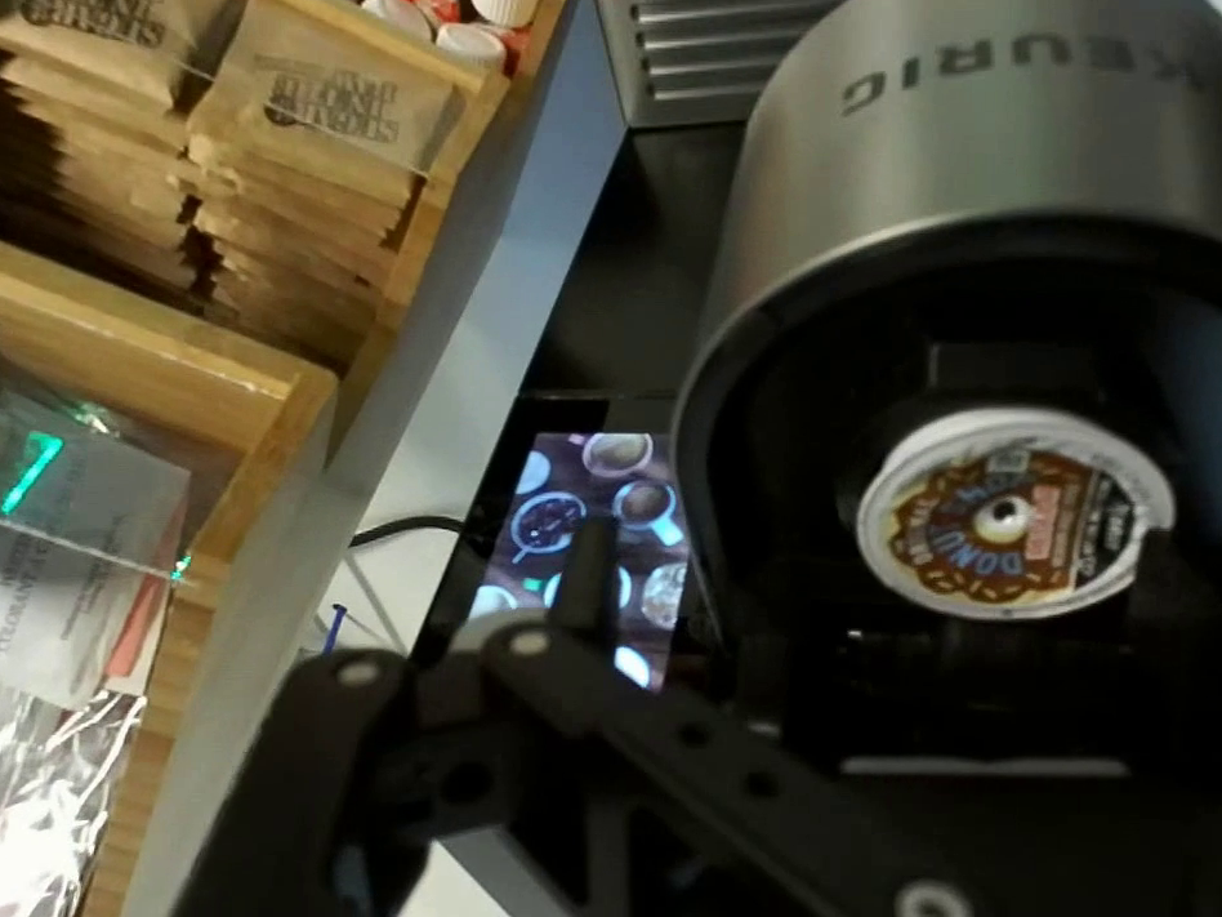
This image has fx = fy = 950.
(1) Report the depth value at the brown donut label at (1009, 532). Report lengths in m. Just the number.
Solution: 0.161
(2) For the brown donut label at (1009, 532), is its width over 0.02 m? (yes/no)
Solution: Yes
